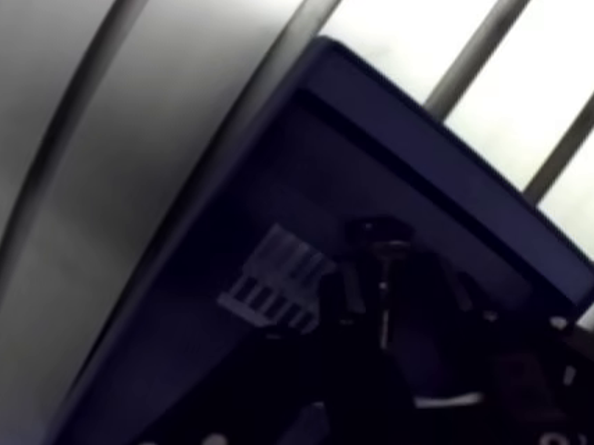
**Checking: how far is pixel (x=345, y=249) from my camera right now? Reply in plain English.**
The camera is 0.175 m from pixel (x=345, y=249).

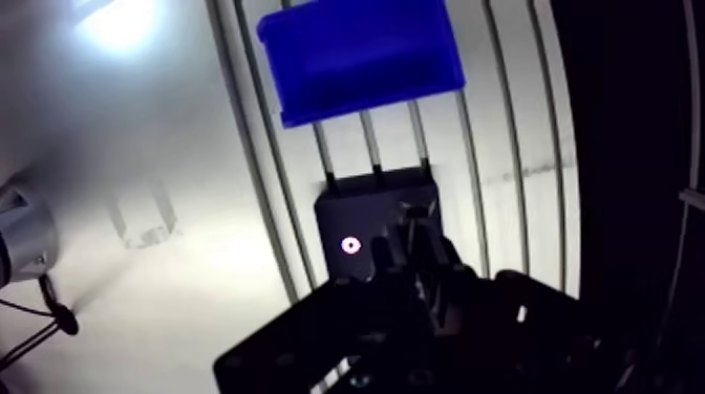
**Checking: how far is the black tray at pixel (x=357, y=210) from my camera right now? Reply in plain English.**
The camera is 0.411 m from the black tray at pixel (x=357, y=210).

